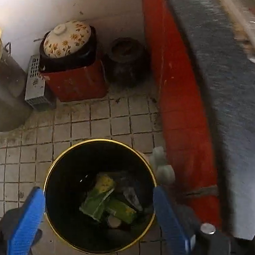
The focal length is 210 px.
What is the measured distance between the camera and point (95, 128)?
1.001 m

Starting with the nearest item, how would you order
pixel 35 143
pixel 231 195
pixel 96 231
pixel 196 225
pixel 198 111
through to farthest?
pixel 196 225
pixel 231 195
pixel 198 111
pixel 96 231
pixel 35 143

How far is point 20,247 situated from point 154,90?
3.365 feet

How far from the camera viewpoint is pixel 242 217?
124mm

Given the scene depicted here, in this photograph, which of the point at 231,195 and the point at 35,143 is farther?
the point at 35,143

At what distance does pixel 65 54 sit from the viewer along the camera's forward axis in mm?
770

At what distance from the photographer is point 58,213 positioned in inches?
17.28

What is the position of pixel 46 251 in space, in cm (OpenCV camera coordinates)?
(-37.2, 59.8, 78.9)

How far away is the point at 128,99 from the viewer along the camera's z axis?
104.2cm

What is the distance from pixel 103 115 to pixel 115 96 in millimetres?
124

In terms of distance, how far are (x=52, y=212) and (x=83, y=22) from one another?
31.25 inches

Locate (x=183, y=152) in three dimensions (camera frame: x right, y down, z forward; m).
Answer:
(0.130, 0.056, 0.454)

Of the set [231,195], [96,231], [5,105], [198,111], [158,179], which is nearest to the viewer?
[231,195]

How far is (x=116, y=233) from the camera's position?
55.3 cm

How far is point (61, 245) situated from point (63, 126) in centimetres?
59.9

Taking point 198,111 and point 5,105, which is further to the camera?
point 5,105

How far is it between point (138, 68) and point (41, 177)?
28.05 inches

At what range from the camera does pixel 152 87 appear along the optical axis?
105.3 centimetres

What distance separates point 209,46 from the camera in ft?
0.581

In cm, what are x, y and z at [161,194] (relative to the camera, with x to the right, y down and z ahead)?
(2.0, 3.7, 11.0)

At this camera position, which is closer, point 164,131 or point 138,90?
point 164,131

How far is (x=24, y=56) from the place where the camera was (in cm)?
101.6
